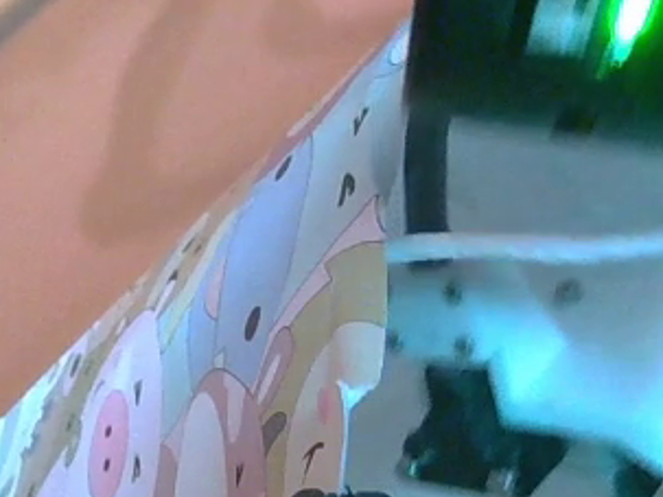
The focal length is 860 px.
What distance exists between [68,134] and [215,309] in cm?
37.1

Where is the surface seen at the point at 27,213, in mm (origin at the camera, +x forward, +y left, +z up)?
(505, 181, 21)

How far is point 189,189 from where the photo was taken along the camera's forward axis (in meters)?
0.56

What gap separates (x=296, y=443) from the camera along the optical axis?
0.12 metres

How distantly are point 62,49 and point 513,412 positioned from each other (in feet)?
1.35

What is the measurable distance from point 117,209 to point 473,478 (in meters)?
0.42

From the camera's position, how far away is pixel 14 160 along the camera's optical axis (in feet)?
1.60

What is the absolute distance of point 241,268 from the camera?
0.526 feet

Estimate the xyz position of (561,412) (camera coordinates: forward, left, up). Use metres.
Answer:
(0.133, -0.036, -0.026)

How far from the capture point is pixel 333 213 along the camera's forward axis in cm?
13.8

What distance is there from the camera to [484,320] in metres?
0.14

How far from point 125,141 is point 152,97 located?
0.03 m

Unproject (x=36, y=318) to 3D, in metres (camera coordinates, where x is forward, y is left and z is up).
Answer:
(0.532, 0.185, -0.044)

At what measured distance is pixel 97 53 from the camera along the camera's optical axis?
49.3cm

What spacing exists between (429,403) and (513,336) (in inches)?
0.80

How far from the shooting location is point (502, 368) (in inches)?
5.44

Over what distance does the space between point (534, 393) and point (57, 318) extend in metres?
0.45

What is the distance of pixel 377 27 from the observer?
590 millimetres
